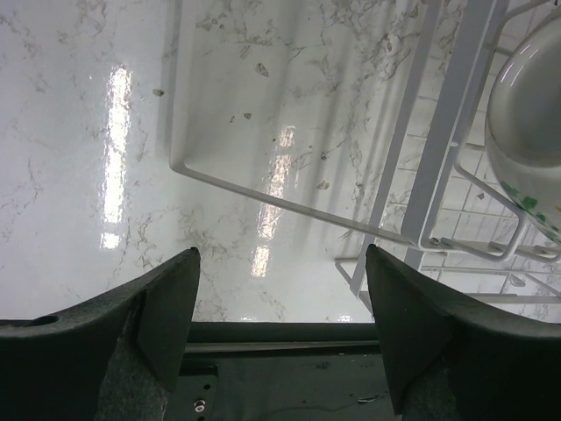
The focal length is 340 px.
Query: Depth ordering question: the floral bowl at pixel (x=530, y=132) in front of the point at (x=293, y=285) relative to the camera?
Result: yep
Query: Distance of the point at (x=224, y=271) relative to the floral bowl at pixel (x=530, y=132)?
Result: Roughly 237 millimeters in a straight line.
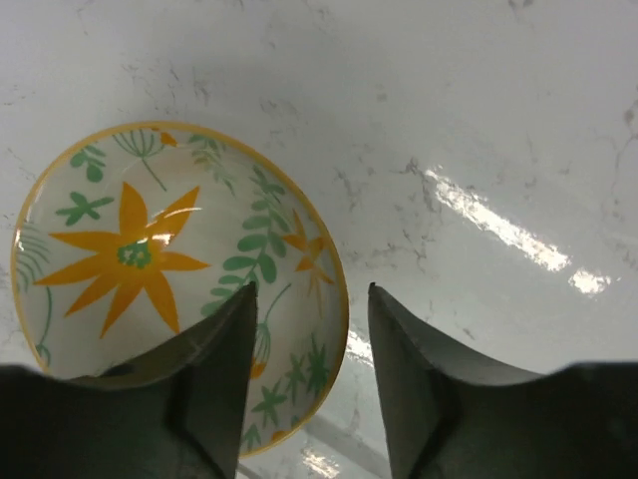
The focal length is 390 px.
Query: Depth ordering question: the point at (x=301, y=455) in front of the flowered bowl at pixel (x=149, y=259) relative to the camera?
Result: nope
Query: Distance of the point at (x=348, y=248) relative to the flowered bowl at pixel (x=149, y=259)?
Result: Roughly 88 millimeters in a straight line.
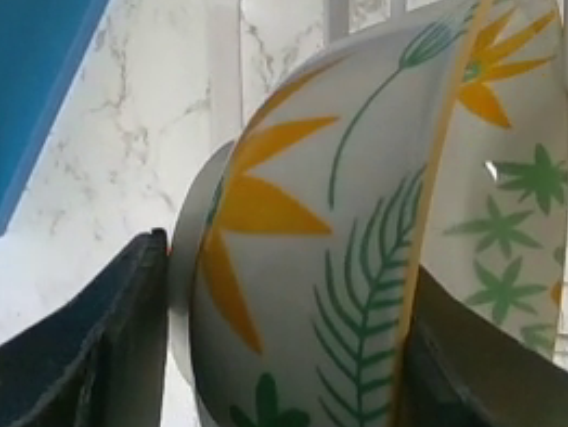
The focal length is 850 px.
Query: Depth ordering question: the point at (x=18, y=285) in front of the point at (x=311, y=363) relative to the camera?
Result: nope
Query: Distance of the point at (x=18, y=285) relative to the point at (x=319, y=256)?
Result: Roughly 405 millimeters in a straight line.
